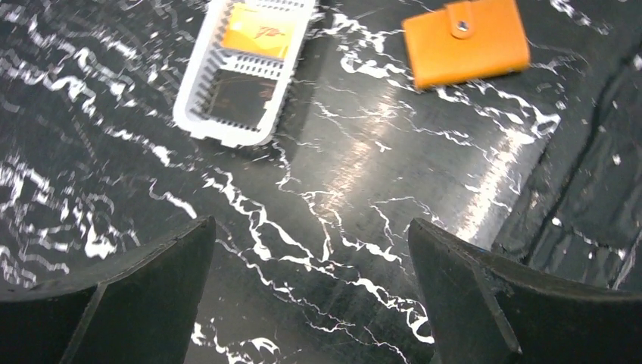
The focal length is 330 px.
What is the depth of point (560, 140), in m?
0.304
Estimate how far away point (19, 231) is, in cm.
38.6
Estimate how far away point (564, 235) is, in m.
0.290
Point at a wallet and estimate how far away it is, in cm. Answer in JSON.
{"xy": [466, 43], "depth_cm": 31.4}
